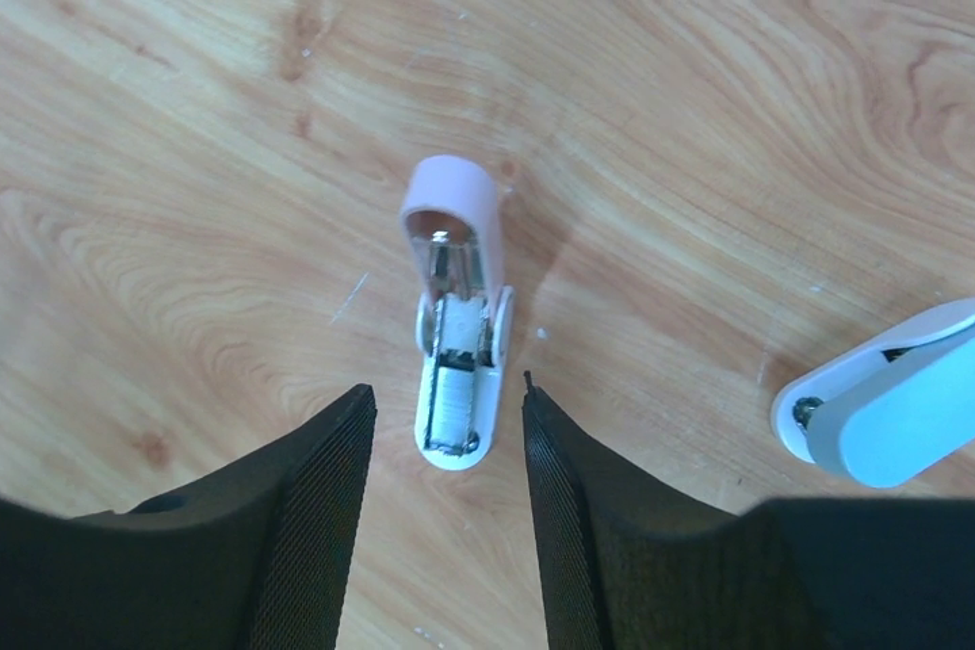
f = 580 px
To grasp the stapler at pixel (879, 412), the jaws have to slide right.
